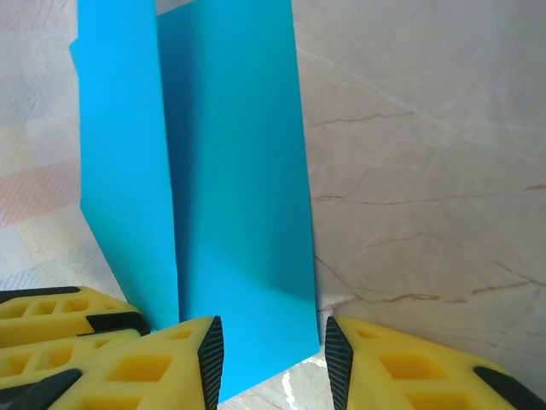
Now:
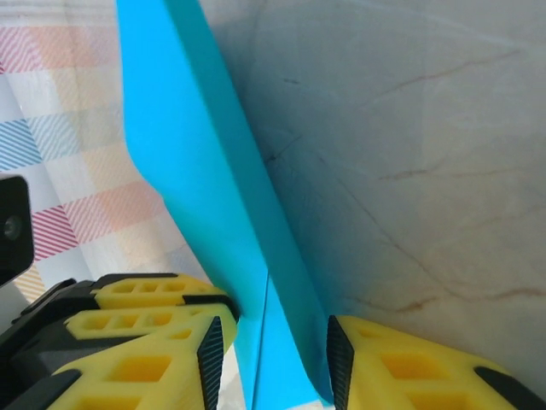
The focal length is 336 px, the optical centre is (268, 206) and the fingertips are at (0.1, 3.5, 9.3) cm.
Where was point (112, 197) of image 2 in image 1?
[12, 185]
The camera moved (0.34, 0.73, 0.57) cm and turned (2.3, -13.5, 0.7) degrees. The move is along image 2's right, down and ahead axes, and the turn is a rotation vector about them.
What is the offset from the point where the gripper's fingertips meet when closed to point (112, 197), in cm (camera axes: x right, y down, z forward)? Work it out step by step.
In image 1: (12, 185)
Lens distortion: small
Without the rotation = (12, 185) rotated by (-2.3, 13.5, -0.7) degrees = (120, 203)
Disparity in x = 120 − 112 = 8 px, too small to triangulate
Depth by eye ≈ 27.5 cm
Right of the camera = (x − centre x) × depth / focal length = (112 − 268) × 27.5 / 336 = -12.8 cm
Down from the camera = (y − centre y) × depth / focal length = (197 − 206) × 27.5 / 336 = -0.7 cm
From the fingertips = (right, down, depth) − fingertips = (-12.8, -0.7, 27.5) − (0.1, 3.5, 9.3) = (-12.9, -4.2, 18.2) cm
Between the fingers? no
